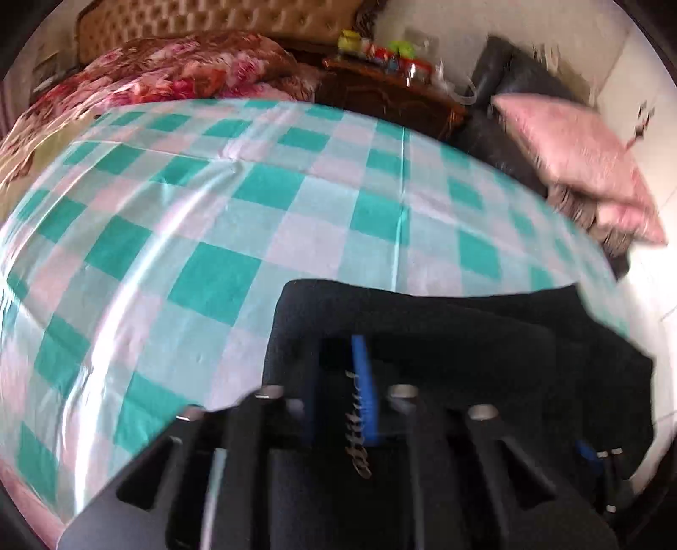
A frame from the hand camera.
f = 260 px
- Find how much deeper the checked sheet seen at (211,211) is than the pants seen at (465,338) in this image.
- ~0.079 m
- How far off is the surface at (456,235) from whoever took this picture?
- ~0.258 m
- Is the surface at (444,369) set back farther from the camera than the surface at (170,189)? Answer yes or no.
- no
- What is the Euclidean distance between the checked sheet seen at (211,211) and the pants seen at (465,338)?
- ~0.218 m
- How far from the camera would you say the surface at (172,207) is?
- ~0.202 m
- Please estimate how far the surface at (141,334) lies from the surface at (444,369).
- ~0.192 m
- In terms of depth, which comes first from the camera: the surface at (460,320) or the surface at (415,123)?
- the surface at (460,320)
